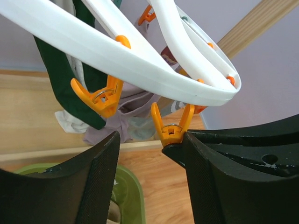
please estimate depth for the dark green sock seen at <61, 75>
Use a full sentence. The z-distance from the camera to the dark green sock seen at <61, 75> is 40.9 cm.
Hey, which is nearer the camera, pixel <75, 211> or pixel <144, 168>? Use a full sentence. In the depth comparison of pixel <75, 211> and pixel <144, 168>, the closer one is pixel <75, 211>.
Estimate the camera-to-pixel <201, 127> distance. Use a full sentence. Seen from the camera, pixel <201, 127> lies at a depth of 80.7 cm.
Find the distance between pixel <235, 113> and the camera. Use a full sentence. In camera coordinates, pixel <235, 113> has a depth of 74.8 cm.
